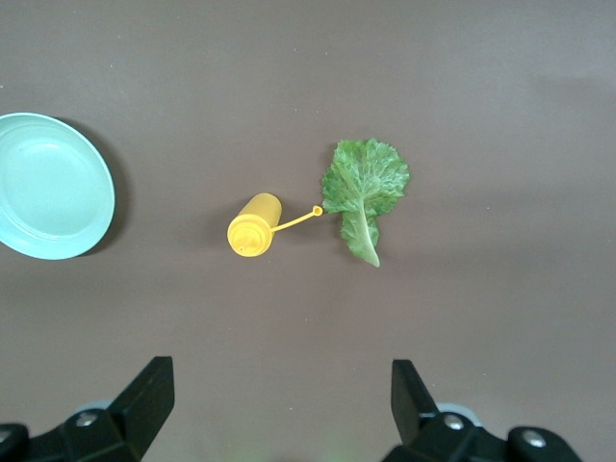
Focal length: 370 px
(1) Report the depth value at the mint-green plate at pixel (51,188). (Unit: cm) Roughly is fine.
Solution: 52 centimetres.
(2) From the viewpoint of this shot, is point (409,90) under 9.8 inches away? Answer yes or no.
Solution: No.
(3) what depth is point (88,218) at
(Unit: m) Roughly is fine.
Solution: 0.53 metres.
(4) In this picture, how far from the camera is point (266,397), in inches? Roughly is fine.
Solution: 24 inches.
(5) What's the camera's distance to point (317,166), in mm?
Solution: 514 millimetres.
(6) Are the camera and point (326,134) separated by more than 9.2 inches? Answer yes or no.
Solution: Yes.
